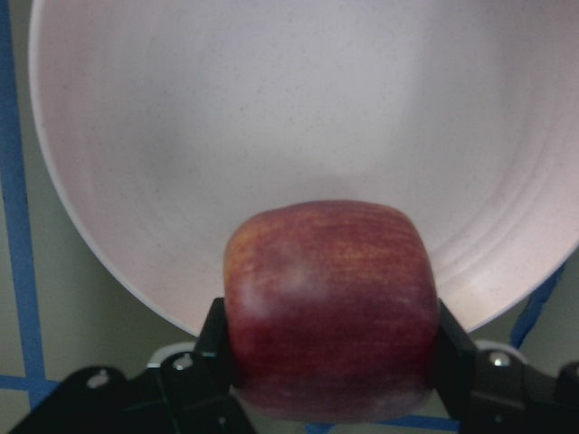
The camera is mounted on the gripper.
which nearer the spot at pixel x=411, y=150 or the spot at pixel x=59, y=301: The spot at pixel x=411, y=150
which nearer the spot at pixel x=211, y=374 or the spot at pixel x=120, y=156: The spot at pixel x=211, y=374
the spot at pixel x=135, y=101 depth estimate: 5.8 in
